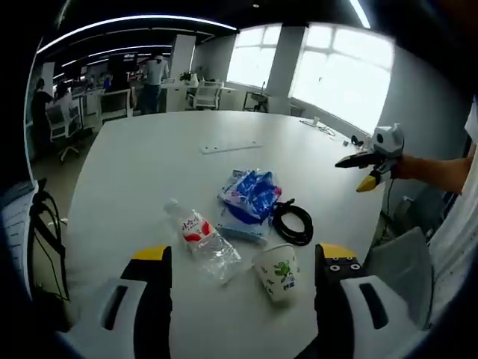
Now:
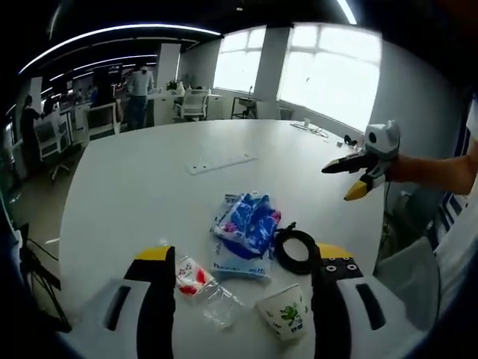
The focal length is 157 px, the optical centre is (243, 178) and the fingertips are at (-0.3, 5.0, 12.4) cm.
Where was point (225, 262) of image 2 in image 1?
[228, 224]
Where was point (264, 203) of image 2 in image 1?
[266, 178]
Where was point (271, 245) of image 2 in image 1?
[270, 215]
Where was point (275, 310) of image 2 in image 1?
[270, 265]
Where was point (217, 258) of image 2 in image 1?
[221, 220]
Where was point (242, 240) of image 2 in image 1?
[245, 205]
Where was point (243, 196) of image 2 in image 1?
[248, 172]
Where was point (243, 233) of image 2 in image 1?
[246, 197]
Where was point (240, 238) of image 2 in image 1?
[244, 202]
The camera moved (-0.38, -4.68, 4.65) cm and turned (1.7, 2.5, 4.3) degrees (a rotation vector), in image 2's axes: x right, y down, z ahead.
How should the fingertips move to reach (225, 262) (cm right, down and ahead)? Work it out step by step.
Same point in image 1: (228, 224)
Lens distortion: too large to triangulate
Depth: about 24.5 cm
Right of the camera: about -3.2 cm
Down from the camera: about 14.6 cm
From the fingertips = (right, down, depth) - fingertips = (-3.2, 14.6, 24.5) - (-0.3, 5.0, 12.4) = (-2.9, 9.6, 12.1) cm
Between the fingers? no
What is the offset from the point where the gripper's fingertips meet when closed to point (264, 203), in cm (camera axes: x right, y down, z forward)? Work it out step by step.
Same point in image 1: (266, 178)
Lens distortion: small
Corrected for the turn = (266, 178) rotated by (-1.7, -2.5, -4.3) degrees = (259, 181)
Parallax in y = 181 - 203 = -22 px
Pixels from centre = 181 - 178 = 3 px
Depth = (focal length * move down - pixels from centre * move ahead) / parallax = (157 * (-4.68) - 3 * 4.65) / (-22) = (-734.76 - 13.95) / (-22) = -748.71 / (-22) = 34.0 cm
Right of the camera = (x - centre x) * depth / focal length = (264 - 243) * 34.0 / 157 = 4.5 cm
Down from the camera = (y - centre y) * depth / focal length = (203 - 178) * 34.0 / 157 = 5.4 cm
From the fingertips = (right, down, depth) - fingertips = (4.5, 5.4, 34.0) - (-0.3, 5.0, 12.4) = (4.8, 0.4, 21.6) cm
Between the fingers? no
